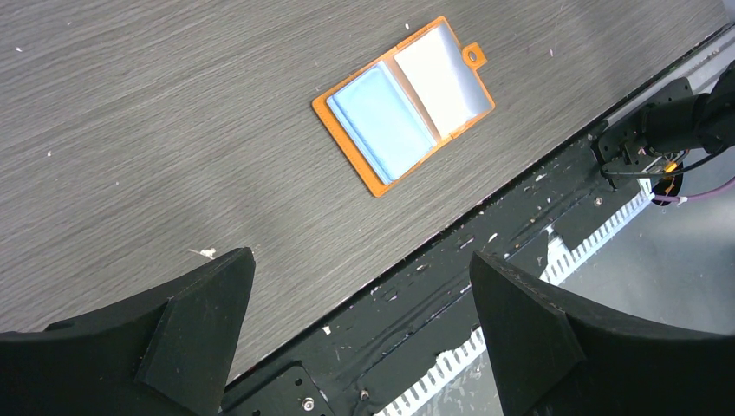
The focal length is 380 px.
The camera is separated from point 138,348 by 74mm.
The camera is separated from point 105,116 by 273mm.
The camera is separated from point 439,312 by 371mm.
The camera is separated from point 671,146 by 442mm.
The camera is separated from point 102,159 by 272mm.
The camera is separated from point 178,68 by 290mm.
